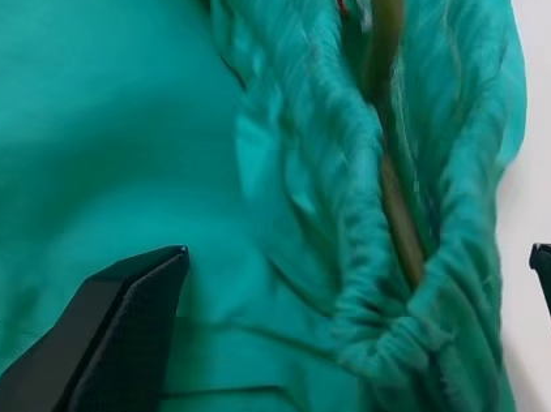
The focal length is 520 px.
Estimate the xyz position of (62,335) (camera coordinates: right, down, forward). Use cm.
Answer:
(-2.8, 1.7, 6.9)

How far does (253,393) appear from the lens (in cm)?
10.1

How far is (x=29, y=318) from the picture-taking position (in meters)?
0.097

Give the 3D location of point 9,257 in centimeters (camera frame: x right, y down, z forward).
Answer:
(-4.9, 1.0, 9.9)

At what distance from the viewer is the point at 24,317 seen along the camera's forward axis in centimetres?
9.6

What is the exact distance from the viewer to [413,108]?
9.3cm

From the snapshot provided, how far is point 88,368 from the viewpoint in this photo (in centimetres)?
6.6

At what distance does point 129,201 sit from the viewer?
110mm

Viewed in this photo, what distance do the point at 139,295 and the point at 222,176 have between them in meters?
0.042

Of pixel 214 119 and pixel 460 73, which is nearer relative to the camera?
pixel 460 73

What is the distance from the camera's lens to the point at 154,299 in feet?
0.282

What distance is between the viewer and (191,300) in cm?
10.7

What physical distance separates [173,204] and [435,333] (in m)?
0.063

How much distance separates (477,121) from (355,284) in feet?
0.110

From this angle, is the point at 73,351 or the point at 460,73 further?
the point at 460,73

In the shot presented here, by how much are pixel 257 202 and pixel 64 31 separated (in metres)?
0.057
